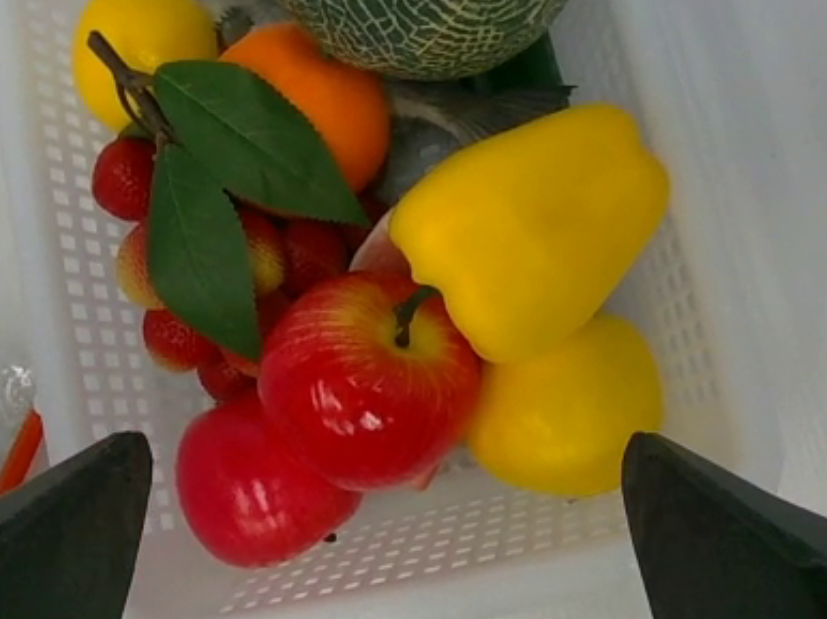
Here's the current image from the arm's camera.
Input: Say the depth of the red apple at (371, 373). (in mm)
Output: Around 286 mm
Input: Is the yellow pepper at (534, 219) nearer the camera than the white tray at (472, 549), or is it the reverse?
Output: The yellow pepper
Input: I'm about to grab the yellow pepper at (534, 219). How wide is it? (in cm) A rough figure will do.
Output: Around 8 cm
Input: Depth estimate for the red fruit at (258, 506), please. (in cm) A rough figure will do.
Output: Around 33 cm
